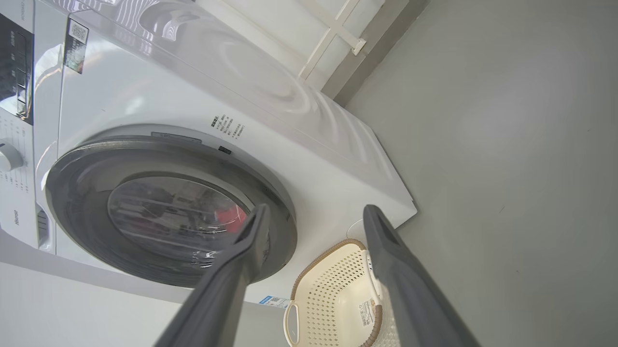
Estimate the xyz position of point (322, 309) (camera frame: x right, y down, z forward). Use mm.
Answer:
(39, 337, 682)

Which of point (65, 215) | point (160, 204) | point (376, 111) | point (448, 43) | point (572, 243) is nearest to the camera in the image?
point (572, 243)

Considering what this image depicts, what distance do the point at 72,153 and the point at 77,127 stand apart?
50mm

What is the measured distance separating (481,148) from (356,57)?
34.74 inches

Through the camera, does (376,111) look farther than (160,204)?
Yes

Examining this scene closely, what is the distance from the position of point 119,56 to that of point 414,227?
65.5 cm

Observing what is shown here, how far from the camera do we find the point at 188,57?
0.380 meters

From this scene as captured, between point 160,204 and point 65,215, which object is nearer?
point 65,215

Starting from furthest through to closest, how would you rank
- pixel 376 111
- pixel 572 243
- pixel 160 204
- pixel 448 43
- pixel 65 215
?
pixel 376 111 > pixel 448 43 > pixel 160 204 > pixel 65 215 > pixel 572 243

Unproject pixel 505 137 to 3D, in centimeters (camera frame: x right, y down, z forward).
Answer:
(41.7, -11.9, 48.7)

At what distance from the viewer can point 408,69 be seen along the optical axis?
2.913ft

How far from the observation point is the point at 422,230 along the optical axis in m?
0.573

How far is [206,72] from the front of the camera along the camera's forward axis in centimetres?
38.6

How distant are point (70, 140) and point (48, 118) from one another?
4.3cm

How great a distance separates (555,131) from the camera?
41.1 cm

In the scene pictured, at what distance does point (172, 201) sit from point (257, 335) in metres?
0.799

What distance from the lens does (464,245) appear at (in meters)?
0.478

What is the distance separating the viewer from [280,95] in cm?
53.0

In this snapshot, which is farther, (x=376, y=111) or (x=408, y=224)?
(x=376, y=111)

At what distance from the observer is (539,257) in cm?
36.8

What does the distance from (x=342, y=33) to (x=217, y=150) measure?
1080mm

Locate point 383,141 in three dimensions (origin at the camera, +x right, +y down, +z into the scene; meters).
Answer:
(0.266, -0.187, 0.846)

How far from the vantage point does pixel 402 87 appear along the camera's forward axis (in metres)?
0.878
